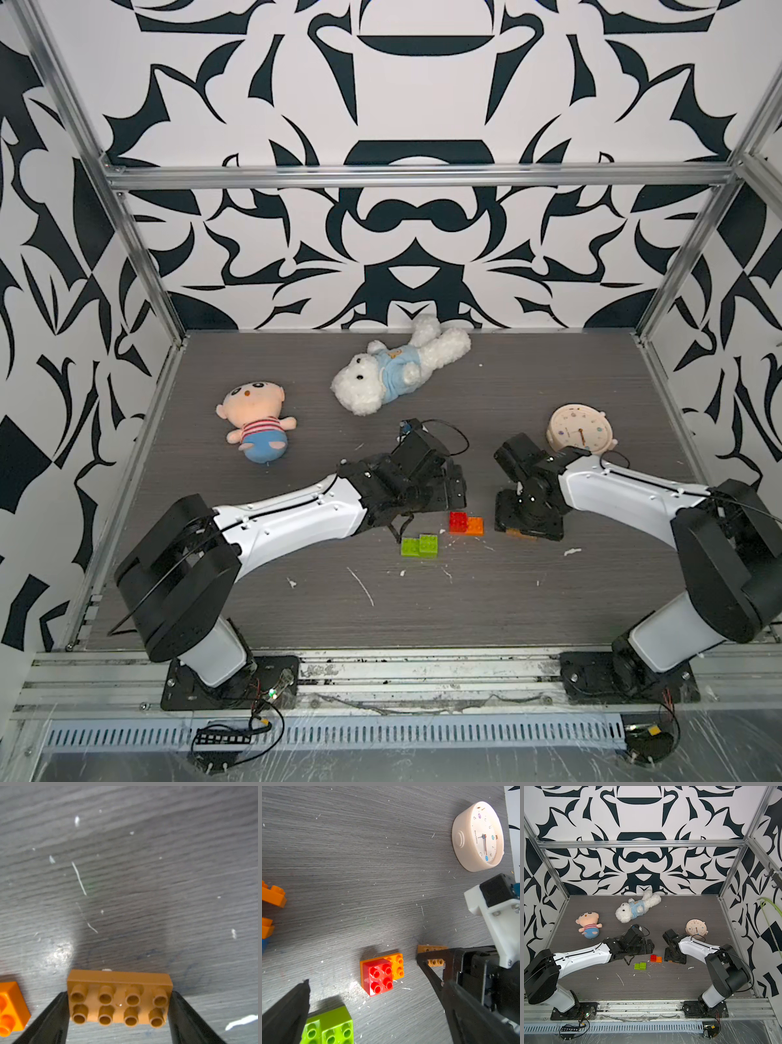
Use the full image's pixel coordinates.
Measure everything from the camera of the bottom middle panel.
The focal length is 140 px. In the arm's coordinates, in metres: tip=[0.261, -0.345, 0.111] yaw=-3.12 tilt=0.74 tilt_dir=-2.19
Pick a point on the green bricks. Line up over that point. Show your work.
Green bricks: at (328, 1027)
Spot straight below the gripper: (336, 962)
Gap right in the image ≈ -0.012 m
Gap up in the image ≈ -0.053 m
Image right, in the arm's axes = (cos(yaw), sin(yaw)) = (cos(-3.12), sin(-3.12)) = (-1.000, -0.022)
Image up, in the arm's axes = (-sin(yaw), cos(yaw)) = (0.022, -1.000)
Move = gap right × image right + gap up × image up = -0.012 × (-1.000, -0.022) + (-0.053) × (0.022, -1.000) = (0.011, 0.053) m
New position = tip + move = (0.261, -0.345) + (0.011, 0.053) = (0.272, -0.292) m
Length of the move = √(0.011² + 0.053²) = 0.054 m
Lined up before the move (within 0.02 m)? 0.054 ≥ 0.02, so no
